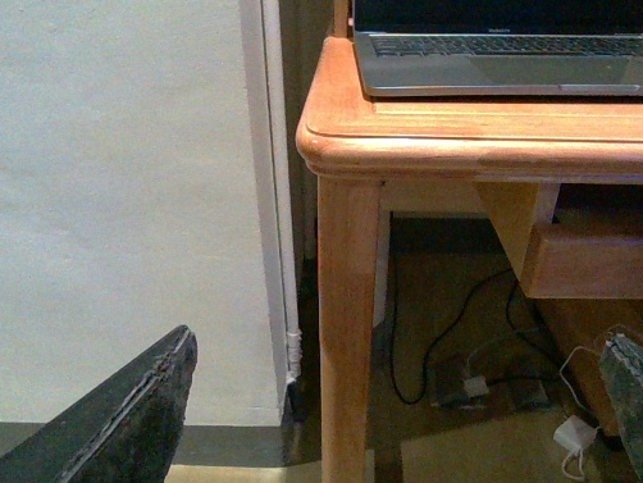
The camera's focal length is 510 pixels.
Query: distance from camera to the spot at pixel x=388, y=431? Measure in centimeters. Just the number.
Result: 100.8
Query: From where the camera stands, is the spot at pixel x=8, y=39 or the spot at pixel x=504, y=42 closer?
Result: spot at pixel x=504, y=42
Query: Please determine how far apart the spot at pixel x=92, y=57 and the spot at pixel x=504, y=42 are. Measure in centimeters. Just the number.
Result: 43.0
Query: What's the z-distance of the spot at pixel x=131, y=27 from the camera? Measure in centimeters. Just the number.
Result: 54.8
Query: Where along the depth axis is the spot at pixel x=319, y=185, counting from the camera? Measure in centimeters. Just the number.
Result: 31.8
